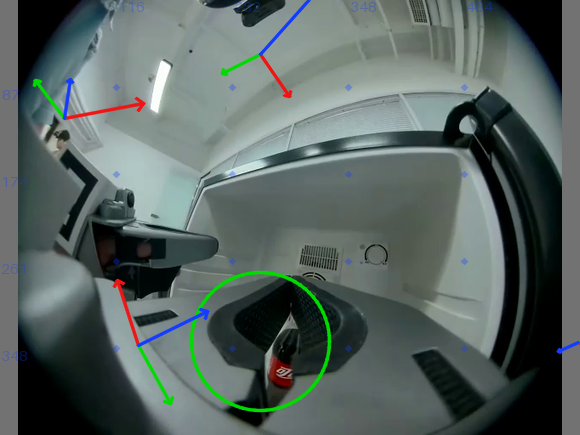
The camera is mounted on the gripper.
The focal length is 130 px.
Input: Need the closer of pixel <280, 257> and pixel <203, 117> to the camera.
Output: Pixel <280, 257>
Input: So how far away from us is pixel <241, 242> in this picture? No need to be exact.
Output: Roughly 31 cm
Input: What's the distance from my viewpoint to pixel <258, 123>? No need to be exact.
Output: Roughly 185 cm
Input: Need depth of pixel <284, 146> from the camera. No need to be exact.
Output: Roughly 125 cm
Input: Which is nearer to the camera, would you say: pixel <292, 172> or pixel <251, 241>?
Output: Pixel <292, 172>
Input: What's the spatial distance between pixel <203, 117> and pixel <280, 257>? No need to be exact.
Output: Roughly 369 cm
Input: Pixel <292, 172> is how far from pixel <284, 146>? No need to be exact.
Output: Roughly 129 cm
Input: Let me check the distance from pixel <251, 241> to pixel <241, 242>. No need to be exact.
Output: Roughly 3 cm
